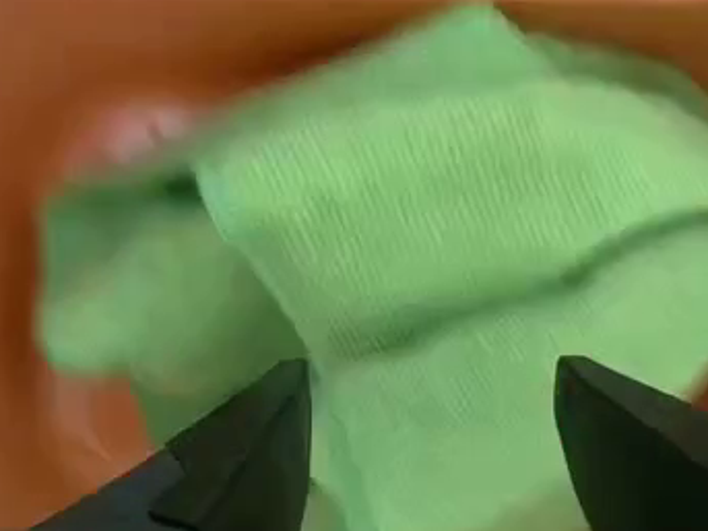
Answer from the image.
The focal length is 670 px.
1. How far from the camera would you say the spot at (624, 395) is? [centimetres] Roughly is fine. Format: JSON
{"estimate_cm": 9}
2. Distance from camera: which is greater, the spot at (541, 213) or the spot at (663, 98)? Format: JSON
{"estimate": "spot at (663, 98)"}
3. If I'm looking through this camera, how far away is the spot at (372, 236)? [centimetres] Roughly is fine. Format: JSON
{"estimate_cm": 16}
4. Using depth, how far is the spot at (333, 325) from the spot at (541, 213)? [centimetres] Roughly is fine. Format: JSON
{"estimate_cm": 6}
